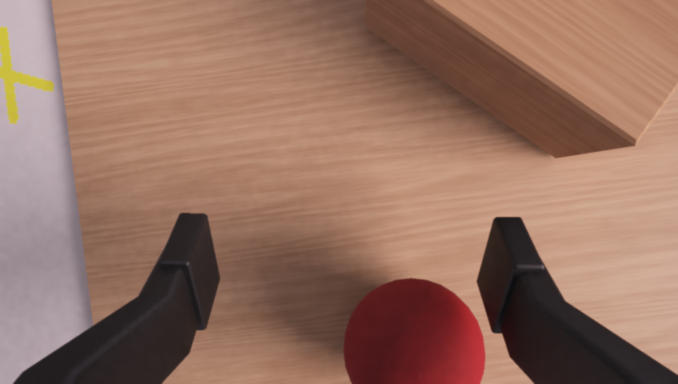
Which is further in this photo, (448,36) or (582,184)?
(582,184)

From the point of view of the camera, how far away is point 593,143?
12.2cm

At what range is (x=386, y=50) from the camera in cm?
15.5

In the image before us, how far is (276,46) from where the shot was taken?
15.6 cm

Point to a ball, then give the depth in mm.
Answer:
(413, 337), 117 mm

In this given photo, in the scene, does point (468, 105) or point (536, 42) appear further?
point (468, 105)

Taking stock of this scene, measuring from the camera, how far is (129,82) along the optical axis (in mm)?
158

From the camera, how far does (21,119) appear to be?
6.41 inches

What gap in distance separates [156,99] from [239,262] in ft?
0.201

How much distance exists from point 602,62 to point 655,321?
9.4 centimetres

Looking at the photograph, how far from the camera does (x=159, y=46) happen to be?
15.8cm

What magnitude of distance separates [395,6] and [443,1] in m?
0.018

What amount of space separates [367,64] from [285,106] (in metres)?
0.030

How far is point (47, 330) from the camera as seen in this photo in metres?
0.163

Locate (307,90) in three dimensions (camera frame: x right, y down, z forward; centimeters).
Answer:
(-1.0, -3.4, 15.6)

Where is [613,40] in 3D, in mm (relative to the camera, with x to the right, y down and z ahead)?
(63, -35, 107)

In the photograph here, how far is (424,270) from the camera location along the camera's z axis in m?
0.154
